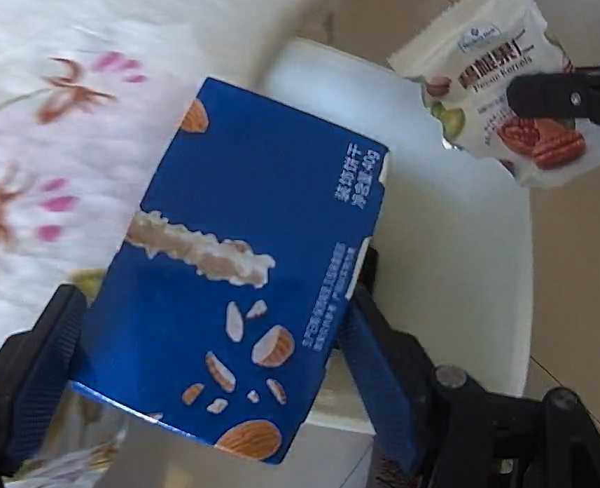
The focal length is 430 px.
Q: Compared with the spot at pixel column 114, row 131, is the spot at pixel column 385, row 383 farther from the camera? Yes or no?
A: No.
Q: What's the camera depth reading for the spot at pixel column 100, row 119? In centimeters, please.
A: 15.0
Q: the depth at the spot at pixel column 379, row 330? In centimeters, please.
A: 10.1
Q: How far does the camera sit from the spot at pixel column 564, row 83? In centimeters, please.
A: 14.5
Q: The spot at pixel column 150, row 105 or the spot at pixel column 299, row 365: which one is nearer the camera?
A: spot at pixel column 299, row 365
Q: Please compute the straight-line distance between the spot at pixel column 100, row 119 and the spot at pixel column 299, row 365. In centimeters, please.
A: 12.0
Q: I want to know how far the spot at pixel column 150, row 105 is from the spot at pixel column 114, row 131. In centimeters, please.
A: 1.9
